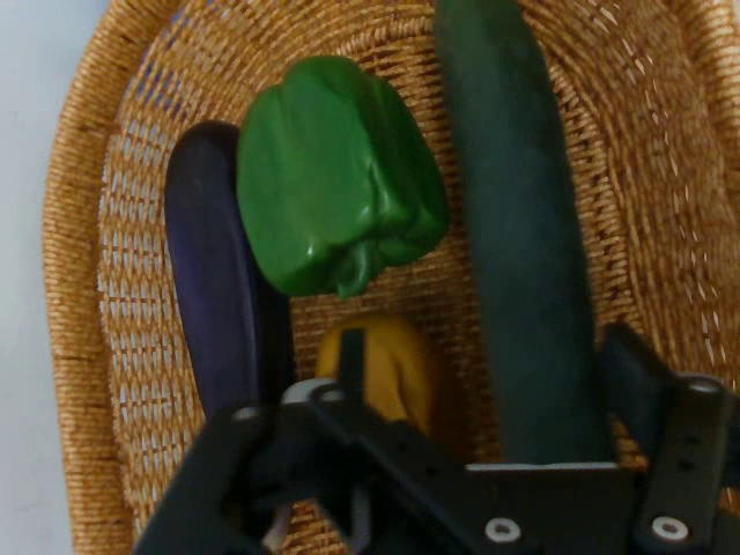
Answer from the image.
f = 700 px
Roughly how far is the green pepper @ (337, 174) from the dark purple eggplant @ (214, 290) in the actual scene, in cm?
7.5 centimetres
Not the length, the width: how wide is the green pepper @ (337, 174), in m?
0.074 metres
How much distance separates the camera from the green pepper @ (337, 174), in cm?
23.5 centimetres
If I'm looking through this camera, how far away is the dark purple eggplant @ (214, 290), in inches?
10.8 inches
